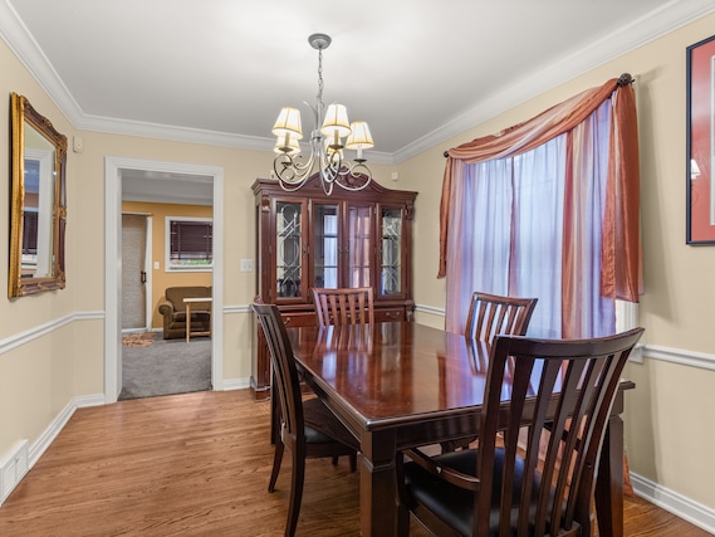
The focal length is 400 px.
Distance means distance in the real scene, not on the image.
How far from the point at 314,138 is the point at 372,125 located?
1345 millimetres

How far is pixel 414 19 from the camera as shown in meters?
1.98

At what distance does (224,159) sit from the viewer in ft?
12.3

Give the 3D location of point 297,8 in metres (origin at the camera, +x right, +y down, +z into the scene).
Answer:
(-0.28, -1.22, 1.89)

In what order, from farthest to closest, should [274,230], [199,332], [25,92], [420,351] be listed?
[199,332] → [274,230] → [25,92] → [420,351]

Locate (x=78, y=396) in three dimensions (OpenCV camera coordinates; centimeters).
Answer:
(-228, 105, 329)

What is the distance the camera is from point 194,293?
21.7 feet

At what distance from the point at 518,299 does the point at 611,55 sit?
4.63 feet

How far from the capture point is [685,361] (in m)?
1.87

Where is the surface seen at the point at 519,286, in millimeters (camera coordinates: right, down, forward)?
(1086, 118, 2722)

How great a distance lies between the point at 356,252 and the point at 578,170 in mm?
2008

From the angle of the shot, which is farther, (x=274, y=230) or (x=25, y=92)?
(x=274, y=230)

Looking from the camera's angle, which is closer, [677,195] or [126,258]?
[677,195]

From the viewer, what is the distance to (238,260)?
378 cm

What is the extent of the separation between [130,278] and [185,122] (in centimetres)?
436

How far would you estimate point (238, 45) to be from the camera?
7.24 feet

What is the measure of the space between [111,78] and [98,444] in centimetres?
237

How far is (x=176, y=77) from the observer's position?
8.45 feet

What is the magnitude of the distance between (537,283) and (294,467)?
1.83 meters

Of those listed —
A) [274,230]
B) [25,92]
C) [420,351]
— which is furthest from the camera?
[274,230]

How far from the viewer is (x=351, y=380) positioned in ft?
4.61

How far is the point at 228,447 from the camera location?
2581mm

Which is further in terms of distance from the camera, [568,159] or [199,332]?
[199,332]
